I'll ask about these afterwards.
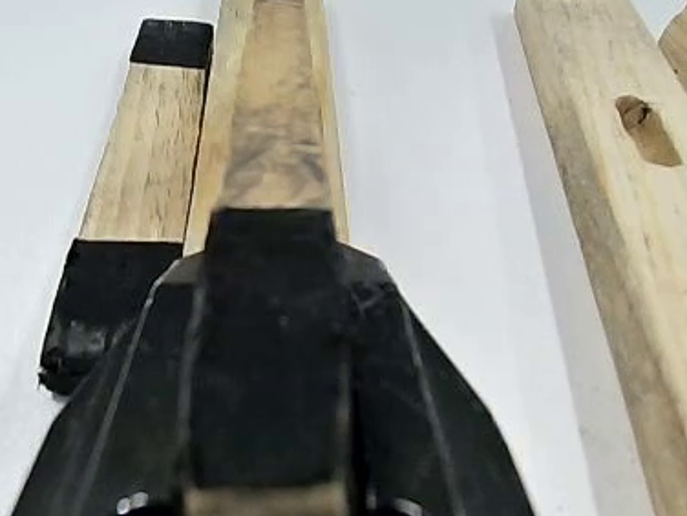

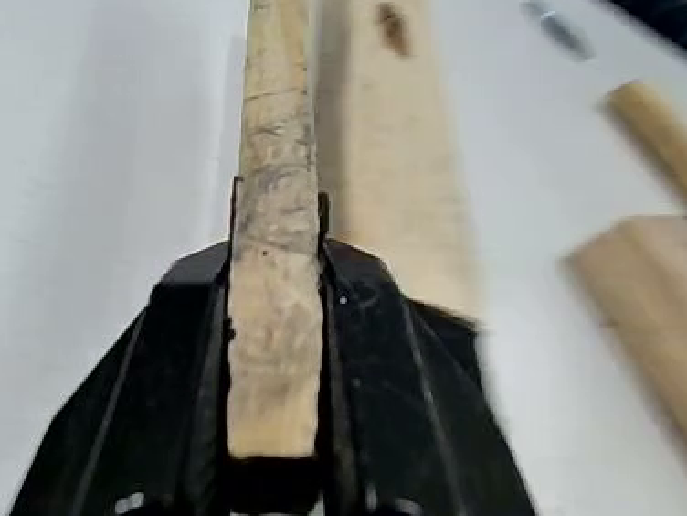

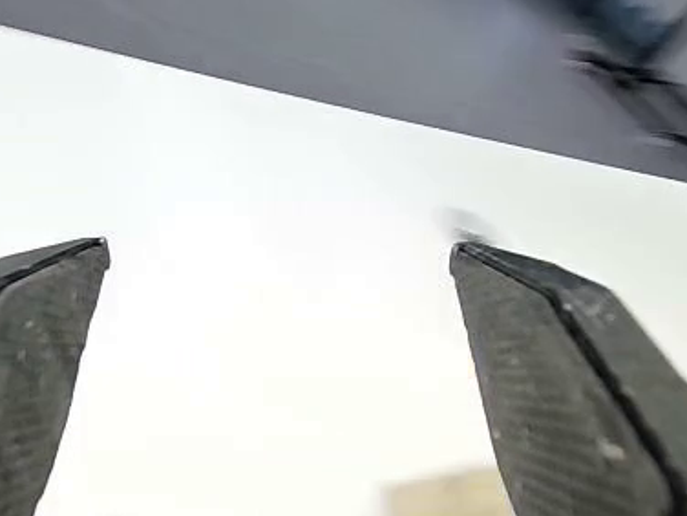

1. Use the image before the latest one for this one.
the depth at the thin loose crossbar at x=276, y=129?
Its depth is about 0.094 m.
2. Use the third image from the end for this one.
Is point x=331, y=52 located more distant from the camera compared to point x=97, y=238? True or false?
true
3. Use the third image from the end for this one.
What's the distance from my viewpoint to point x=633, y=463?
The camera is 0.124 m from point x=633, y=463.
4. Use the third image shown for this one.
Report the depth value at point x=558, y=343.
Maybe 0.068 m.
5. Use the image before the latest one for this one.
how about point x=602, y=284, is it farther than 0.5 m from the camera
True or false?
false
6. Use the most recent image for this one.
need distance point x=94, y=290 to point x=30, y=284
Straight line: 0.022 m.
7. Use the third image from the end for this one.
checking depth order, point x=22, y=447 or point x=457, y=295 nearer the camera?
Point x=22, y=447 is nearer.
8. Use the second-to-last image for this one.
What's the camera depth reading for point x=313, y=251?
It's about 0.078 m away.
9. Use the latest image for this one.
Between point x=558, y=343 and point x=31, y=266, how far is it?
Estimated: 0.069 m.
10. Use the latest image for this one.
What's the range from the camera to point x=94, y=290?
Estimated at 0.092 m.
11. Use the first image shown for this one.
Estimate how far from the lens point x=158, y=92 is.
0.154 m or so.
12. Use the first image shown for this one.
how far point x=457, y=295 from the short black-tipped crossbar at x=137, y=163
The distance is about 0.087 m.
